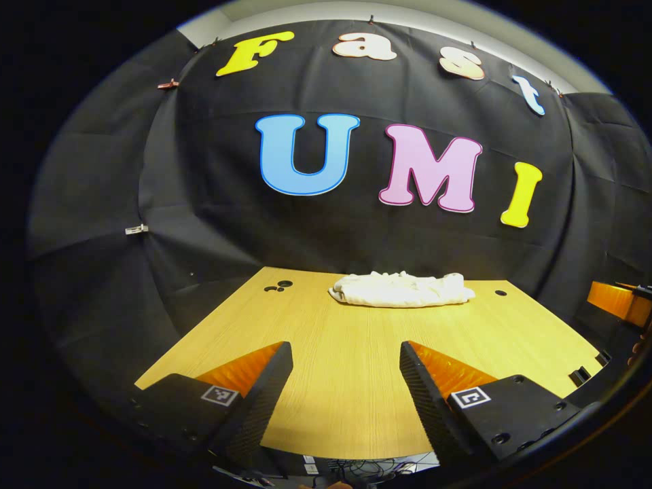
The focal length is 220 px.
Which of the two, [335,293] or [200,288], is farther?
[200,288]

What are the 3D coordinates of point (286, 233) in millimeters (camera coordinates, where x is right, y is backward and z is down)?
(-141, -770, -46)

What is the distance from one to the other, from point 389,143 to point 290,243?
51.6 cm

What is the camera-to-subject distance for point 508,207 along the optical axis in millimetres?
596

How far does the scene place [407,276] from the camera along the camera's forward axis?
0.740 meters

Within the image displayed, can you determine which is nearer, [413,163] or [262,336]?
[262,336]

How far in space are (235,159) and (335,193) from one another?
0.373m

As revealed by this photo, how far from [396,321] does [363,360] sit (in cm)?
18.1

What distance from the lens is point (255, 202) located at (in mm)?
721

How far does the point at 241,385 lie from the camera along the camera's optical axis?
3.48 inches

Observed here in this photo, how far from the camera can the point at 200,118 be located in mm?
571

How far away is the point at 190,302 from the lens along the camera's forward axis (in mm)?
713

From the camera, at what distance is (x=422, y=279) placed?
0.710m

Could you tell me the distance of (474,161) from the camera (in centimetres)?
55.2

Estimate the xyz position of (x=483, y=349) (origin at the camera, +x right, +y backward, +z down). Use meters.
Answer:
(0.372, -0.362, 0.289)

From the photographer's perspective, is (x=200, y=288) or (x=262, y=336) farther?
(x=200, y=288)

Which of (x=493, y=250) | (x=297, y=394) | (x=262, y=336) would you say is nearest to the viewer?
(x=297, y=394)

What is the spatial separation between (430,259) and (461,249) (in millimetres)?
130

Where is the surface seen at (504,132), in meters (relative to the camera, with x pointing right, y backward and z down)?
(0.620, -0.475, -0.473)

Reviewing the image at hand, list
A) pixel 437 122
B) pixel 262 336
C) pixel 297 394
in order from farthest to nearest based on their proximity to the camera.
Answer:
pixel 437 122, pixel 262 336, pixel 297 394

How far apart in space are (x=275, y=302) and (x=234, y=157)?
550 millimetres

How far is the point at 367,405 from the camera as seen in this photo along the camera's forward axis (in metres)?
0.260

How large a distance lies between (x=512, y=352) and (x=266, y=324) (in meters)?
0.632
